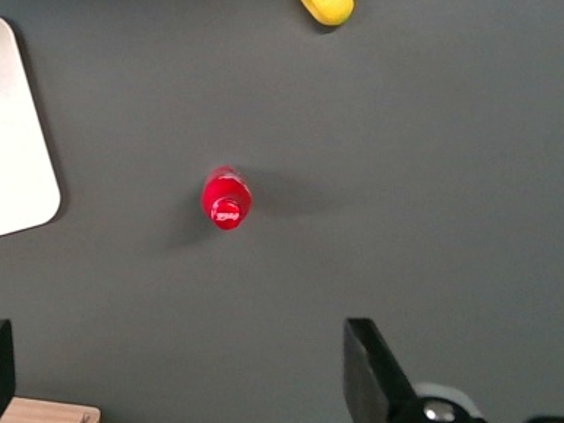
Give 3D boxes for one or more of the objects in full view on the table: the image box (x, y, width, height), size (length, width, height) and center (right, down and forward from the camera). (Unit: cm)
- red bottle: [201, 166, 51, 64]; [4.8, 4.7, 16.2]; [-6.3, -2.2, 61.4] cm

